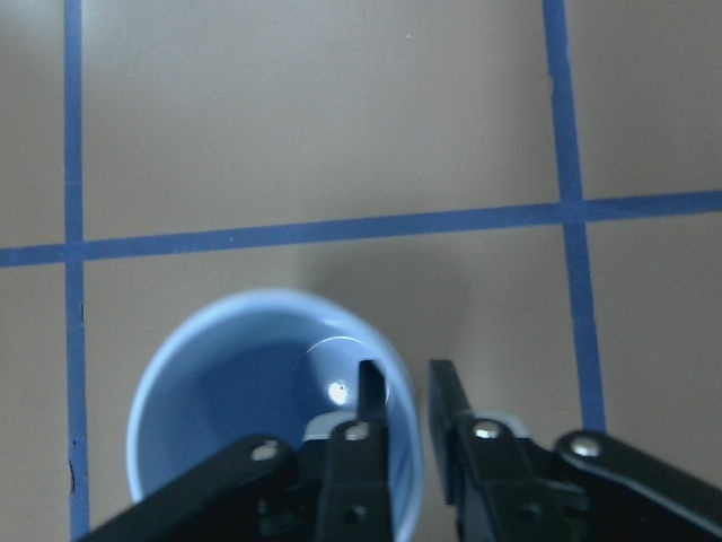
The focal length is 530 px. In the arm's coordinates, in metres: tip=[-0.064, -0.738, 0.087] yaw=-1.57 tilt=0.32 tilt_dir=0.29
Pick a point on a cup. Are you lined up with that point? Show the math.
Cup: pixel (264, 360)
Spot straight below the gripper: (408, 397)
Error right in the image ≈ -0.059 m
Error up in the image ≈ 0.008 m
Image right, in the arm's axes = (cos(yaw), sin(yaw)) = (cos(-1.57), sin(-1.57)) = (0.001, -1.000)
Image up, in the arm's axes = (-sin(yaw), cos(yaw)) = (1.000, 0.001)
Move = error right × image right + error up × image up = -0.059 × (0.001, -1.000) + 0.008 × (1.000, 0.001) = (0.008, 0.059) m
Goal = tip + move = (-0.064, -0.738) + (0.008, 0.059) = (-0.056, -0.679) m
Distance to move = √(0.008² + 0.059²) = 0.060 m
Lined up (within 0.02 m)? 0.060 ≥ 0.02, so no
